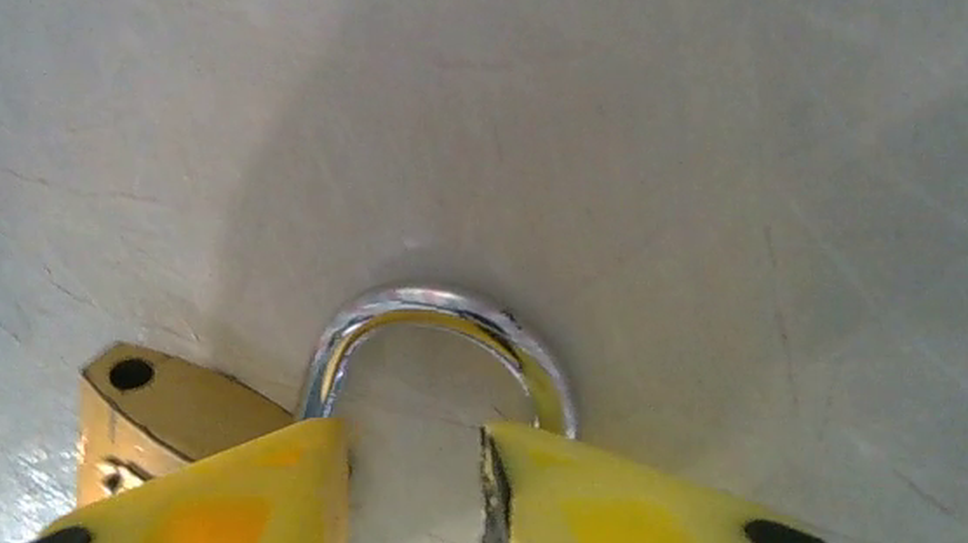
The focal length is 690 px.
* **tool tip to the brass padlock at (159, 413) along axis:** 1.4 cm.
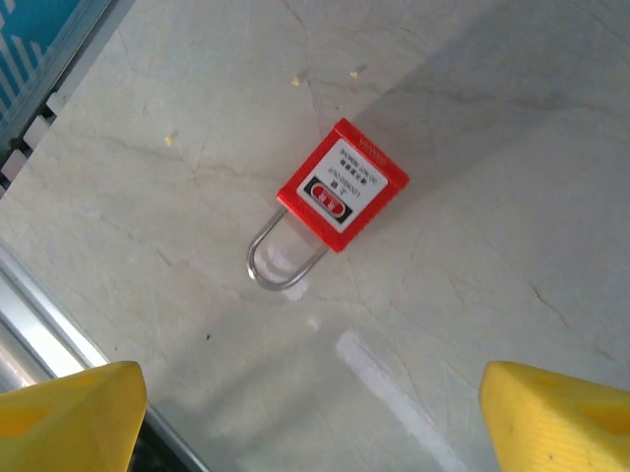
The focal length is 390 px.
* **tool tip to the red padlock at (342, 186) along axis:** 8.8 cm.
